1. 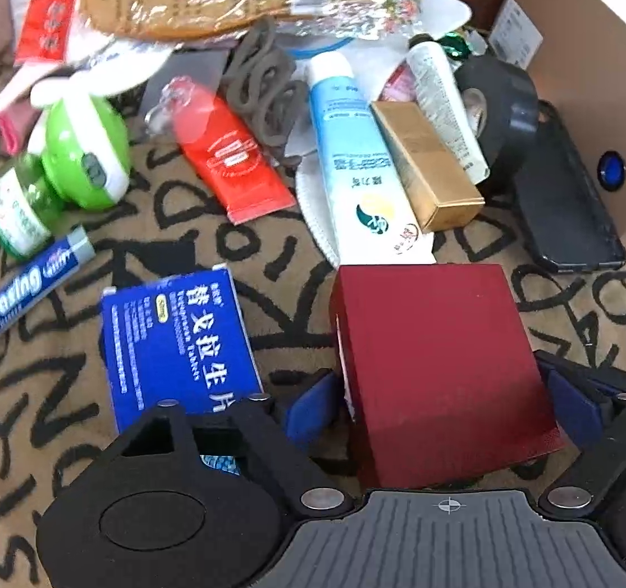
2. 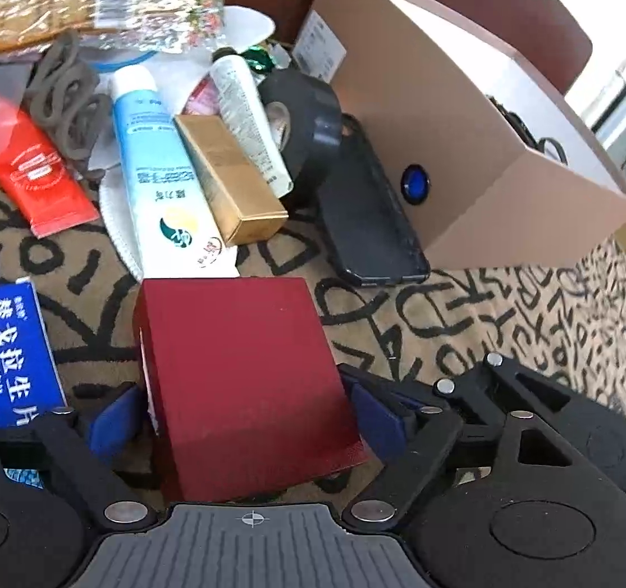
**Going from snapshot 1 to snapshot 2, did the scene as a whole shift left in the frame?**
Yes.

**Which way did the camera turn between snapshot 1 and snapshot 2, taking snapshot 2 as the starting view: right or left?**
Left.

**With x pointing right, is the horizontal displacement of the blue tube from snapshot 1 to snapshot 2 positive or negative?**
Negative.

